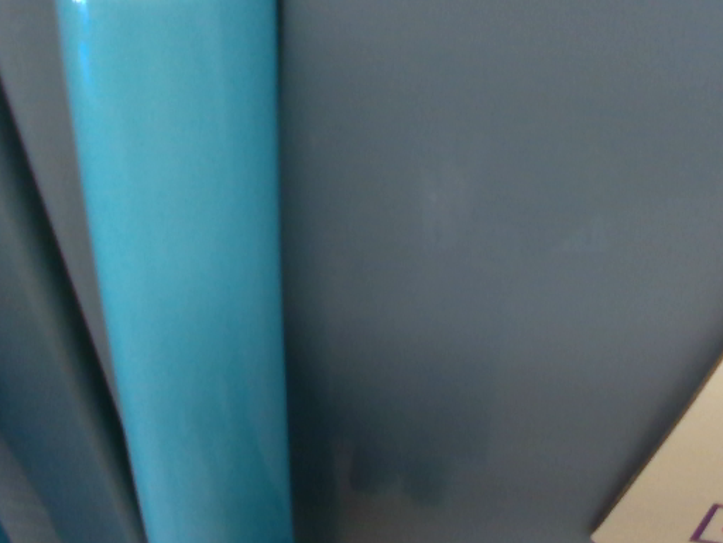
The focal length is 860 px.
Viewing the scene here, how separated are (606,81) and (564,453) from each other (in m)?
0.065

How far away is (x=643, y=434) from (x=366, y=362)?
45 millimetres

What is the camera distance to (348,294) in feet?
0.393

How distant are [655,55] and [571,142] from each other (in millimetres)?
13

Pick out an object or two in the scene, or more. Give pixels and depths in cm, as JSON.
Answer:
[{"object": "grey-blue fridge door", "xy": [530, 232], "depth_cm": 11.2}]

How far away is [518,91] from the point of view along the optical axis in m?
0.099

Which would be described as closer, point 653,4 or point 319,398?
point 653,4

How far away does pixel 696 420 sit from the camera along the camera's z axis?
131 millimetres

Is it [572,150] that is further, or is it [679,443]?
[679,443]

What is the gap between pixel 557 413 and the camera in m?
0.133

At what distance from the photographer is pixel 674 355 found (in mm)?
124

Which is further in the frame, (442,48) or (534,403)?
(534,403)

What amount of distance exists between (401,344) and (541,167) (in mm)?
35

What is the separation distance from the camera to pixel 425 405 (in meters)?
0.133

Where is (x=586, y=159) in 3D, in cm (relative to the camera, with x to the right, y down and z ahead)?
(2.7, -1.4, 10.4)

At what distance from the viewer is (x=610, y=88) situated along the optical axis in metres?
0.099

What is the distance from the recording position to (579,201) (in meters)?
0.108

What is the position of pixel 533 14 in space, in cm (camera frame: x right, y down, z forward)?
(1.9, -2.8, 9.4)
